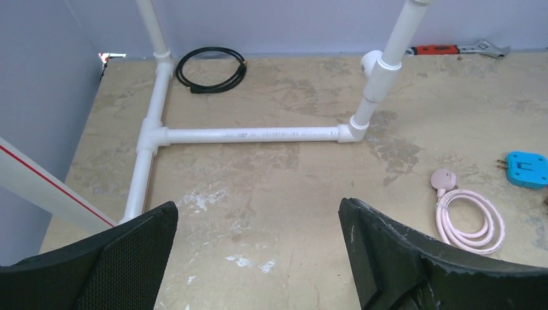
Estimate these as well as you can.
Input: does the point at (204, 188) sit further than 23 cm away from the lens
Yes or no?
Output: Yes
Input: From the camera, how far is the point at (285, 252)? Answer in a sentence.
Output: That's 40.3 cm.
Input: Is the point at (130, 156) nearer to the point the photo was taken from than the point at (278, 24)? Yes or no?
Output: Yes
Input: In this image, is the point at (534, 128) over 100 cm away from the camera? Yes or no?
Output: No
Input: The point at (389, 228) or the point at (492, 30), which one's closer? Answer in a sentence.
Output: The point at (389, 228) is nearer the lens.
